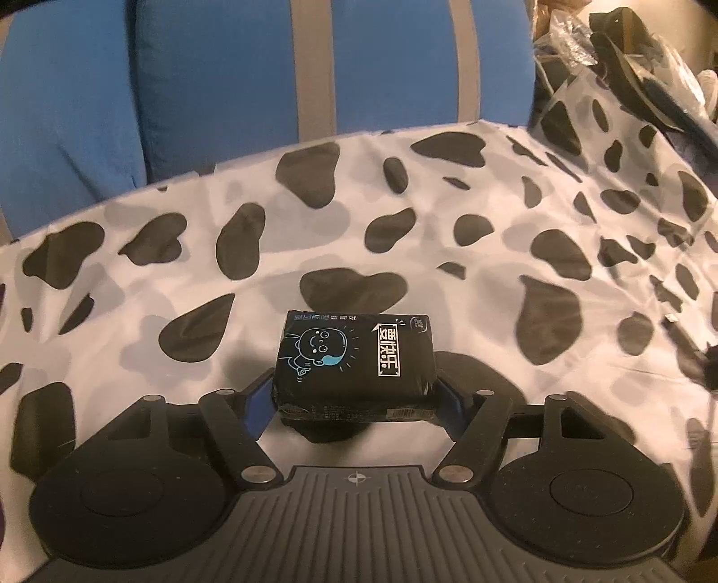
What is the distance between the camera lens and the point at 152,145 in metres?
0.282

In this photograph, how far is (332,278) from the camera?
0.833ft

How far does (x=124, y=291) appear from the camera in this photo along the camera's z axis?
0.684ft

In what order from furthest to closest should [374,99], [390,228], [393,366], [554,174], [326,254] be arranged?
[554,174] > [374,99] > [390,228] > [326,254] > [393,366]

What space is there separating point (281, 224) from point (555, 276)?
0.255m

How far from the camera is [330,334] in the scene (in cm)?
14.5

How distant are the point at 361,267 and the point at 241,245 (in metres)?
0.105

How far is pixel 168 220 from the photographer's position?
10.87 inches

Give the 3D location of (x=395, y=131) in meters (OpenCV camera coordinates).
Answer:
(0.049, -0.207, 0.373)

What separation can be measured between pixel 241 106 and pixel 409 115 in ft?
0.668

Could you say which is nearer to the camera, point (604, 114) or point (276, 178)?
point (276, 178)

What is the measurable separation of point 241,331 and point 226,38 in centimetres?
29.4

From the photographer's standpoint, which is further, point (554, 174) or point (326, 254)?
point (554, 174)

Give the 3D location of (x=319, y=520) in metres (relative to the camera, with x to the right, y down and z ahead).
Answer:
(-0.007, 0.039, 0.050)

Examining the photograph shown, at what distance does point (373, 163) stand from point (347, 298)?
0.175 metres

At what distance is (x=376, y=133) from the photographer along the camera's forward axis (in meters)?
0.363

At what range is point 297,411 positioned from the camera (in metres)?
0.131

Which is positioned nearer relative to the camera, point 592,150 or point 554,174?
point 554,174

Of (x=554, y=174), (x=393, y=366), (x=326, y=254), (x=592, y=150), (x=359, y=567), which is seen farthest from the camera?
(x=592, y=150)

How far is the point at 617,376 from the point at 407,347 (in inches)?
7.43

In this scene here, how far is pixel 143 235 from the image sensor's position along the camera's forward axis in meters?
0.261

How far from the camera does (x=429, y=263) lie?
10.42 inches

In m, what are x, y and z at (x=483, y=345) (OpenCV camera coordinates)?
(0.088, 0.032, 0.217)
